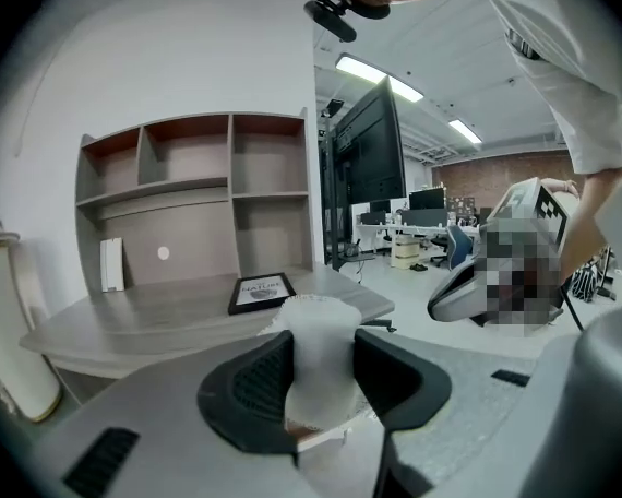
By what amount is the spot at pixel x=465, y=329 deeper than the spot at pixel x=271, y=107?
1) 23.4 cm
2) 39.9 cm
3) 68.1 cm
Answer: 2) 39.9 cm
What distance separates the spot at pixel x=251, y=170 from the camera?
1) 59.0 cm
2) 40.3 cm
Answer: 1) 59.0 cm
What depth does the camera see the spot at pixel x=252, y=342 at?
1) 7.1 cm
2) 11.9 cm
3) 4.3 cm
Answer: 1) 7.1 cm
